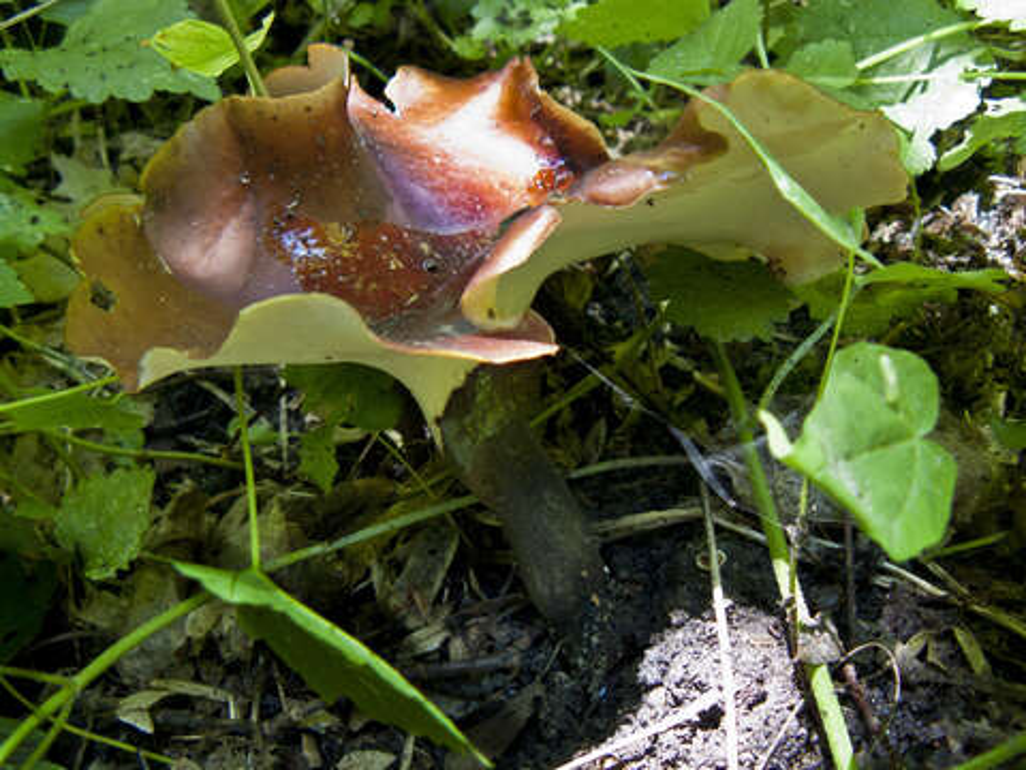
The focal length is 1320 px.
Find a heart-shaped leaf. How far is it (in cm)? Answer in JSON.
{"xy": [877, 448], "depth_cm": 17.5}
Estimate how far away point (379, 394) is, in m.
0.255
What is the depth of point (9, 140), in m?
0.278
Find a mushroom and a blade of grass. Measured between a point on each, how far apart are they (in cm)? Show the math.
Mushroom: pixel (445, 251), depth ≈ 22.4 cm
Blade of grass: pixel (249, 471), depth ≈ 23.5 cm
Offset across the image ≈ 5.2 cm
Depth offset = 23.5 − 22.4 = 1.1 cm
Straight-line distance = √(offset across the image² + depth offset²) = √(5.2² + 1.1²) = 5.3 cm
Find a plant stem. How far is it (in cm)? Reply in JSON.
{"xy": [766, 161], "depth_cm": 19.1}
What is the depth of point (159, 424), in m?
0.293
